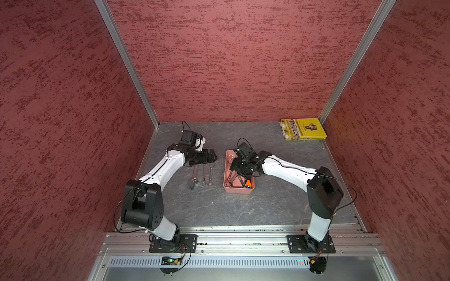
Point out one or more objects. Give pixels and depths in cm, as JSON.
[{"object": "small open end wrench", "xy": [210, 183], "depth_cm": 94.0}]
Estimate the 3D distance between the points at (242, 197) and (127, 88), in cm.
85.9
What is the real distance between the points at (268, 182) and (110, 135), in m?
0.831
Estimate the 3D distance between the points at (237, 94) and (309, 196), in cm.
76.1
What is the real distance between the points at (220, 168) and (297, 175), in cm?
55.3
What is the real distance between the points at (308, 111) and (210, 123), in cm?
69.9
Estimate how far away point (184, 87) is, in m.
1.044
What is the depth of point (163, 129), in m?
1.204
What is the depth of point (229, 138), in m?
1.148
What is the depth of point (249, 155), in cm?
70.0
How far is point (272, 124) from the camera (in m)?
1.242
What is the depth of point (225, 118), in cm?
124.5
